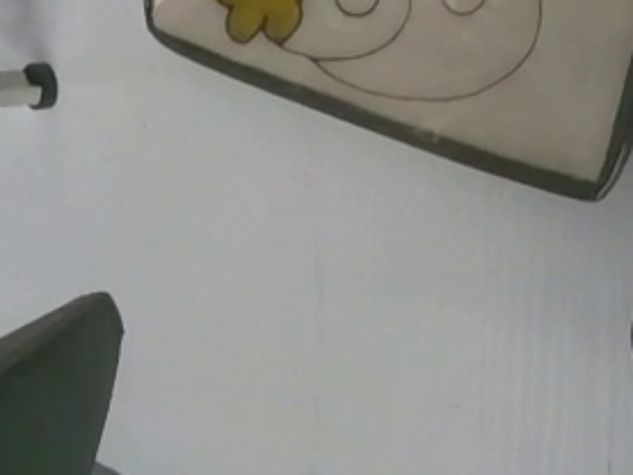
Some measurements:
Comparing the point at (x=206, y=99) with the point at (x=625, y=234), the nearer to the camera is the point at (x=625, y=234).
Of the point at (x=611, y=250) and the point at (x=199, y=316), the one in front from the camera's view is the point at (x=611, y=250).
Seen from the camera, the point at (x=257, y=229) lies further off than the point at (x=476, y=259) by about 7 cm.
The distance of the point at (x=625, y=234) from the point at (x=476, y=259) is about 5 cm.
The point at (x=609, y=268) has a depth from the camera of 26 cm.
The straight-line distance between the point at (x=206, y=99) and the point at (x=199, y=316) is 10 cm.
